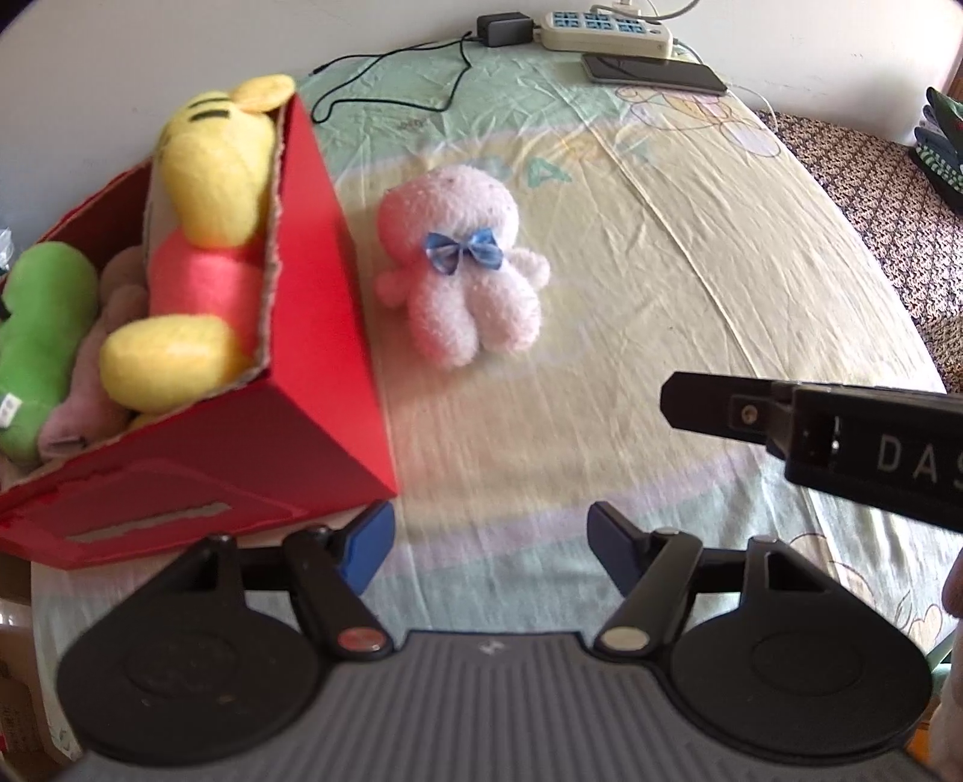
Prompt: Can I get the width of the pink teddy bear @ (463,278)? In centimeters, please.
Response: 8.4 centimeters

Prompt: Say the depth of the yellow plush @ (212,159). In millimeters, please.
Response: 112 millimeters

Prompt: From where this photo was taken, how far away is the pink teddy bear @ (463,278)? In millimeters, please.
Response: 227 millimeters

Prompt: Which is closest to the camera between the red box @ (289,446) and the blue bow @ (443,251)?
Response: the red box

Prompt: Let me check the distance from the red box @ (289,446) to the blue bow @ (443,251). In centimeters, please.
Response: 13.5 centimeters

